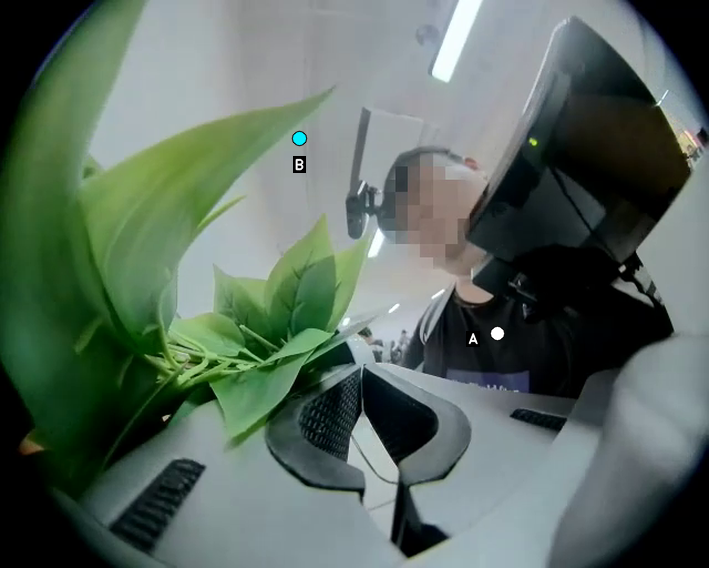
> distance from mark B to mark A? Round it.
1.9 m
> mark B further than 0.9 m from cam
yes
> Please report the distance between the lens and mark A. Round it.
0.2 m
